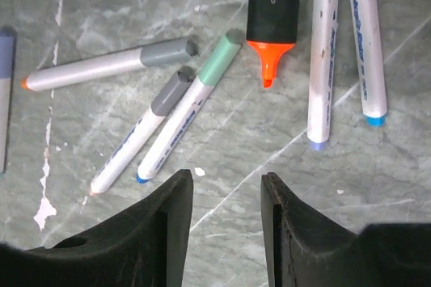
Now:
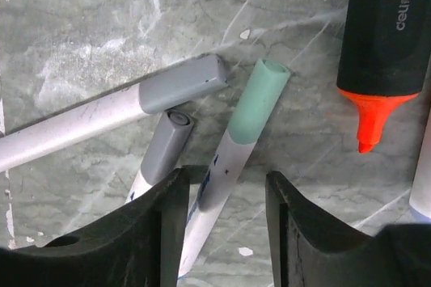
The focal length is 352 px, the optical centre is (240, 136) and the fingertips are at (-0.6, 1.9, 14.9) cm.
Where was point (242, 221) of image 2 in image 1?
[196, 144]
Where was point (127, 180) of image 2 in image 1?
[124, 104]
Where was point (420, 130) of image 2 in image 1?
[308, 79]
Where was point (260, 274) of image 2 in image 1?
[211, 194]
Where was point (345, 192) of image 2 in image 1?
[264, 125]
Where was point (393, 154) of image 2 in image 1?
[293, 97]
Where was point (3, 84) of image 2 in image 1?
[60, 32]
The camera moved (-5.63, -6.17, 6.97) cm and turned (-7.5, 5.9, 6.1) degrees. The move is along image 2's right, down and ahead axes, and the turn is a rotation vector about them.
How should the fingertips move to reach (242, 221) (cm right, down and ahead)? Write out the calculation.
Same point in image 1: (196, 144)
Lens distortion: small
With the camera's turn undone = (196, 144) rotated by (7.5, -5.9, -6.1) degrees = (157, 104)
Parallax in y = 104 − 221 = -117 px
Pixels from centre = 104 − 136 = -32 px
Depth = (focal length × move down − pixels from centre × move ahead) ÷ parallax = (352 × (-6.17) − (-32) × 6.97) ÷ (-117) = (-2171.84 − (-223.04)) ÷ (-117) = -1948.8 ÷ (-117) = 16.7 cm
Right of the camera = (x − centre x) × depth ÷ focal length = (242 − 240) × 16.7 ÷ 352 = 0.1 cm
Down from the camera = (y − centre y) × depth ÷ focal length = (221 − 136) × 16.7 ÷ 352 = 4.0 cm
Offset = (right, down, depth) − fingertips = (0.1, 4.0, 16.7) − (-0.6, 1.9, 14.9) = (0.7, 2.1, 1.8) cm
Between the fingers? no
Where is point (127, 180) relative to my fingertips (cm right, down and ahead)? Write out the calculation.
Same point in image 1: (124, 104)
Lens distortion: small
With the camera's turn undone = (124, 104) rotated by (7.5, -5.9, -6.1) degrees = (74, 70)
Parallax in y = 70 − 180 = -110 px
Pixels from centre = 70 − 136 = -66 px
Depth = (focal length × move down − pixels from centre × move ahead) ÷ parallax = (352 × (-6.17) − (-66) × 6.97) ÷ (-110) = (-2171.84 − (-460.02)) ÷ (-110) = -1711.82 ÷ (-110) = 15.6 cm
Right of the camera = (x − centre x) × depth ÷ focal length = (127 − 240) × 15.6 ÷ 352 = -5.0 cm
Down from the camera = (y − centre y) × depth ÷ focal length = (180 − 136) × 15.6 ÷ 352 = 1.9 cm
Offset = (right, down, depth) − fingertips = (-5.0, 1.9, 15.6) − (-0.6, 1.9, 14.9) = (-4.4, 0.0, 0.7) cm
Between the fingers? maybe
